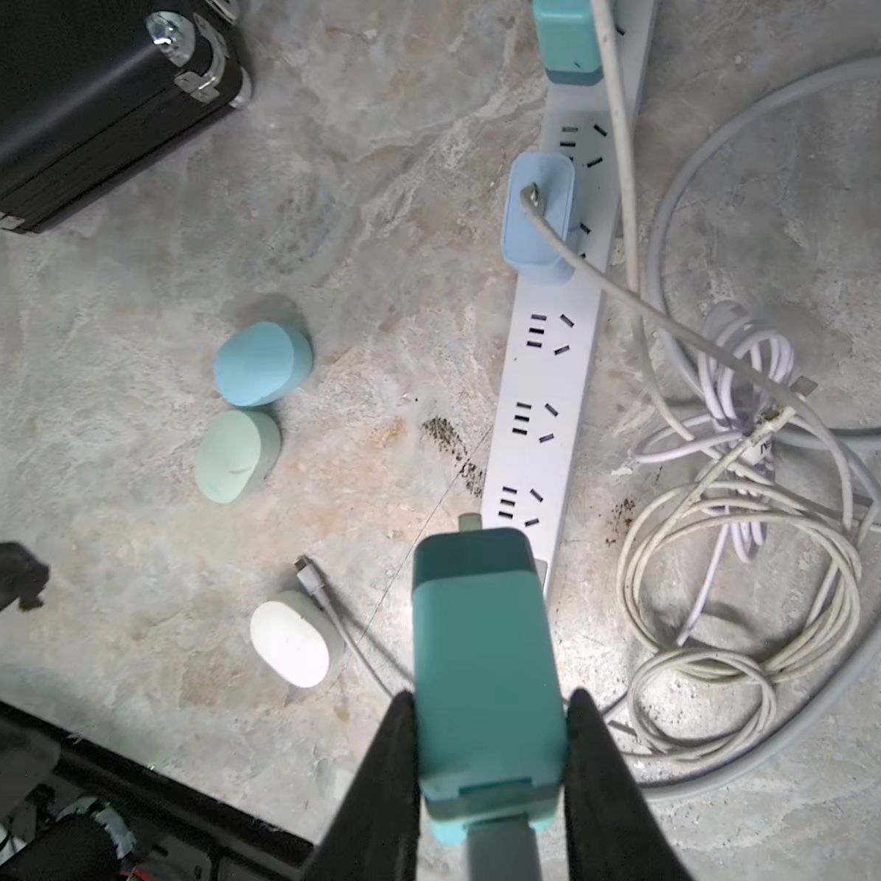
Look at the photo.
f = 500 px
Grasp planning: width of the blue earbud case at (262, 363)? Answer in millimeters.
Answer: 63 millimeters
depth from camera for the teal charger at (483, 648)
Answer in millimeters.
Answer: 87 millimeters
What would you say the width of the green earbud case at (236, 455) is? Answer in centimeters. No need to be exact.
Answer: 4 centimeters
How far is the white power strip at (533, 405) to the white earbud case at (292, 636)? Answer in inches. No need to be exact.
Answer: 8 inches
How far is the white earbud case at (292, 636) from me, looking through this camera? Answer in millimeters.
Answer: 304 millimeters
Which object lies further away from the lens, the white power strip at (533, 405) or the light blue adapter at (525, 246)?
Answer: the white power strip
